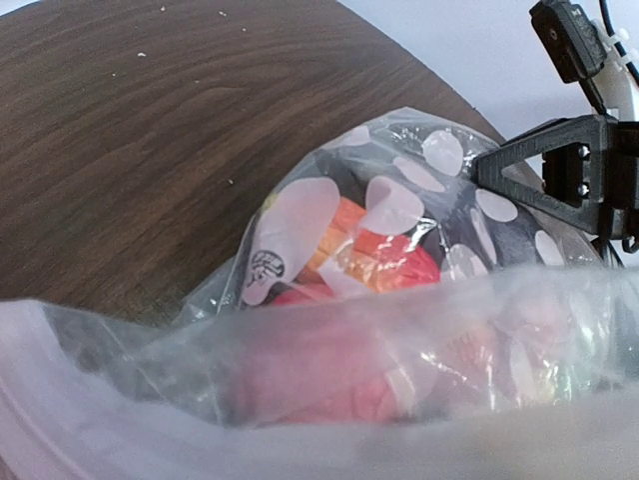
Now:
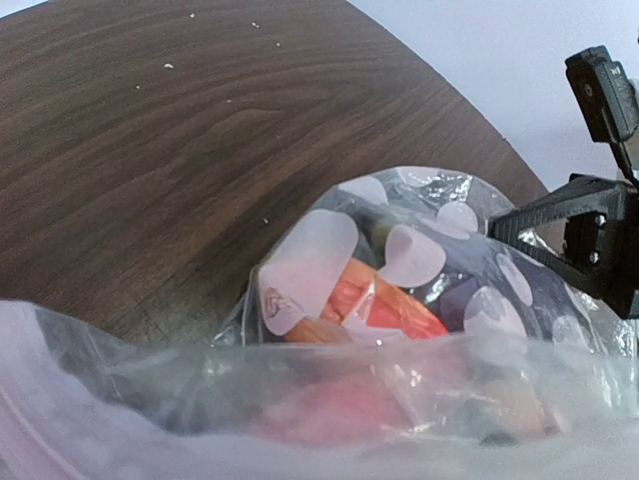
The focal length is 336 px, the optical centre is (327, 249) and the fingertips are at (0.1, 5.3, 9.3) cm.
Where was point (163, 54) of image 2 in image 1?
[136, 44]
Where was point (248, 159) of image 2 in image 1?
[214, 130]
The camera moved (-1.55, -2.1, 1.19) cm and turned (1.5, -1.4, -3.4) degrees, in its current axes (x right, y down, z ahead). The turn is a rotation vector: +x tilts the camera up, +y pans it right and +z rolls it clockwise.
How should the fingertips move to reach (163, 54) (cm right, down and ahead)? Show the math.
Match in image 1: (136, 44)
Lens distortion: too large to triangulate
Estimated depth ~ 19.2 cm
Right of the camera ~ -11.7 cm
Down from the camera ~ -13.9 cm
From the fingertips = (right, down, depth) - fingertips = (-11.7, -13.9, 19.2) - (0.1, 5.3, 9.3) = (-11.8, -19.2, 9.9) cm
Between the fingers? no
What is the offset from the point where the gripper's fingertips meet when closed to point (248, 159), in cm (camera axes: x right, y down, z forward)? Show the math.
Match in image 1: (214, 130)
Lens distortion: too large to triangulate
Estimated depth ~ 18.1 cm
Right of the camera ~ -4.5 cm
Down from the camera ~ -5.1 cm
From the fingertips = (right, down, depth) - fingertips = (-4.5, -5.1, 18.1) - (0.1, 5.3, 9.3) = (-4.6, -10.4, 8.8) cm
Between the fingers? no
